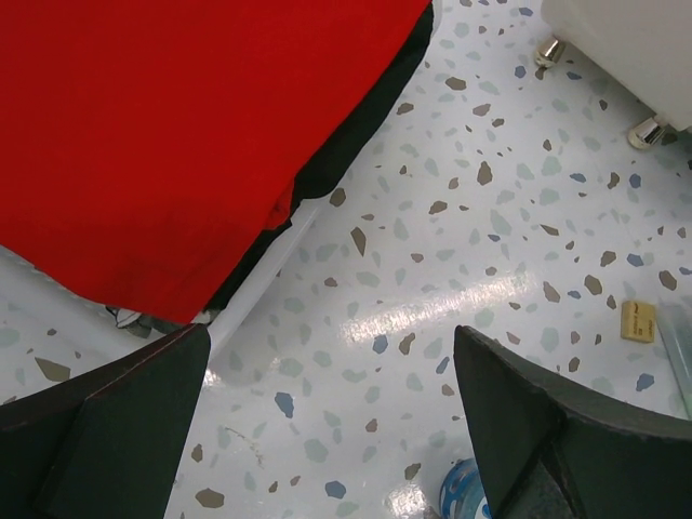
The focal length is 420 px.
Euclidean distance the table at (454, 249) to the red-topped case at (162, 130) ... 25.2 centimetres
the spot at pixel (148, 35) ↔ the spot at pixel (482, 287) distance ... 30.2 centimetres
depth of the red-topped case at (162, 130) ... 21.2 centimetres
the table at (454, 249) depth estimate ... 37.3 centimetres
straight-line distance the spot at pixel (295, 319) to the spot at pixel (138, 344) ... 13.1 centimetres
camera proximity the spot at pixel (63, 271) vs the spot at pixel (482, 287) ... the spot at pixel (63, 271)
the spot at pixel (148, 35) distance from lens ... 23.9 centimetres
the spot at pixel (295, 319) depth value ... 34.8 centimetres
